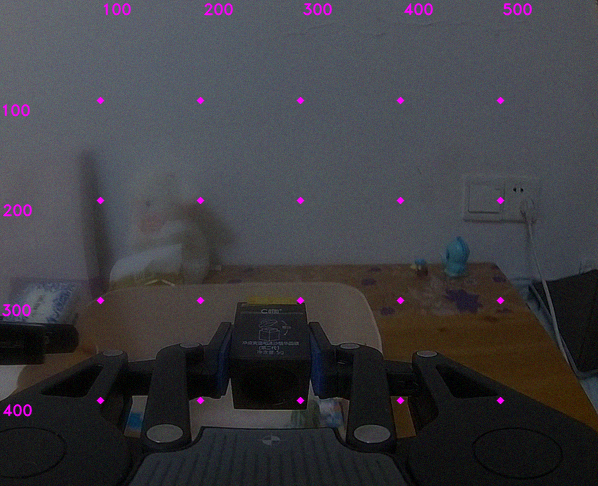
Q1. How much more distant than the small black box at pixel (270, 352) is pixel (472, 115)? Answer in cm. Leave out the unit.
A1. 45.0

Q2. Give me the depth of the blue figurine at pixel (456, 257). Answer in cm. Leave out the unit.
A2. 58.9

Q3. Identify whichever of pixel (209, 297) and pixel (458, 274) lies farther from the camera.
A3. pixel (458, 274)

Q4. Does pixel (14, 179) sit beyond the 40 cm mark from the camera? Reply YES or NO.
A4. YES

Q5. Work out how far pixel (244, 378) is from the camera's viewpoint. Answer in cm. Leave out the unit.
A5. 11.6

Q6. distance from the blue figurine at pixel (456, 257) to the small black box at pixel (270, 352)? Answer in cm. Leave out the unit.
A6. 55.7

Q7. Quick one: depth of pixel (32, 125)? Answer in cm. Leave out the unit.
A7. 68.2

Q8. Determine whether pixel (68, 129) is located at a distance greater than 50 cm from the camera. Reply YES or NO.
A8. YES

